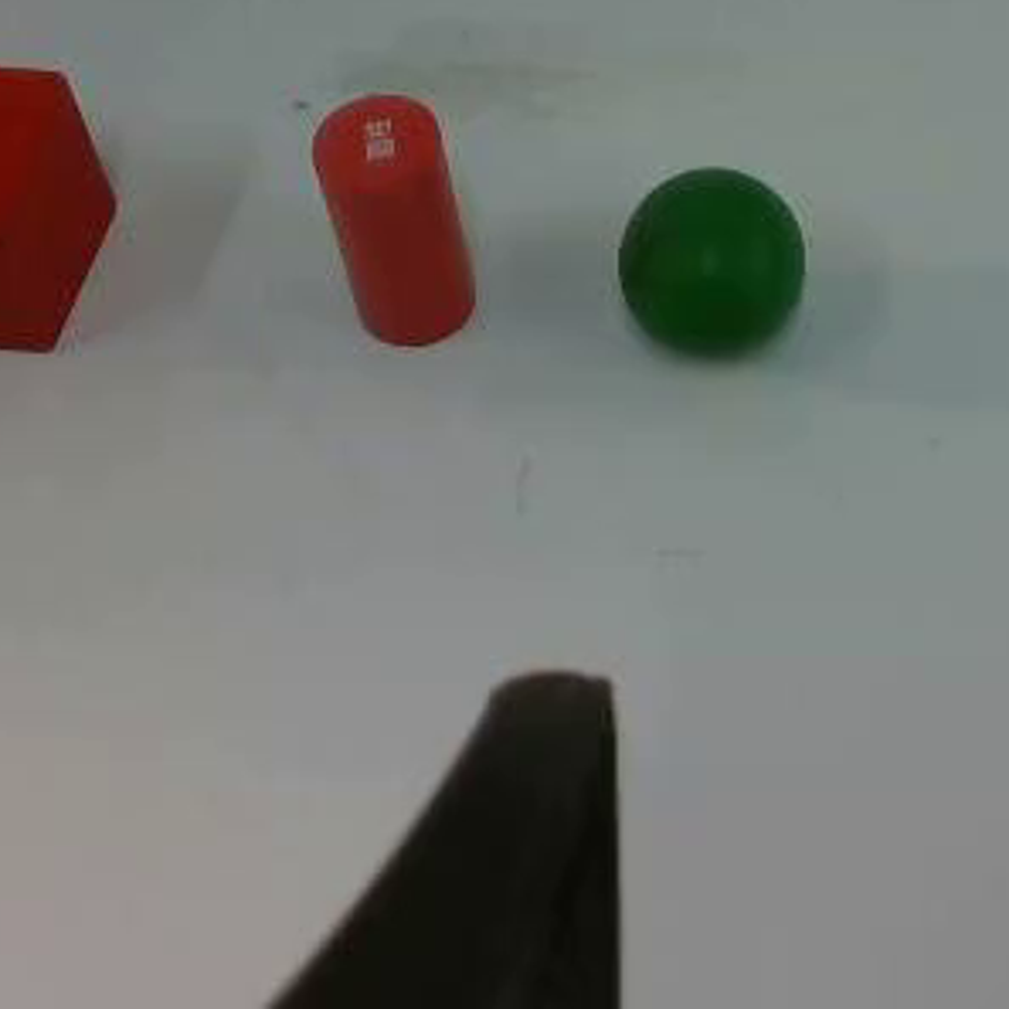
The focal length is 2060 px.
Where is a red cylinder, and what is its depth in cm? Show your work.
Location: (378, 151)
Opposite edges: (338, 235), (457, 205)
Size in the image = sqrt((457 - 338)^2 + (235 - 205)^2) = 123 px
Real size ≈ 2.7 cm
Depth = focal length * real size / size in the image = 2060 * 2.7 / 123 = 45.2 cm
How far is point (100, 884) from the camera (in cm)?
40.7
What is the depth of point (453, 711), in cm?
42.8
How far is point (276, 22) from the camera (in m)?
0.566
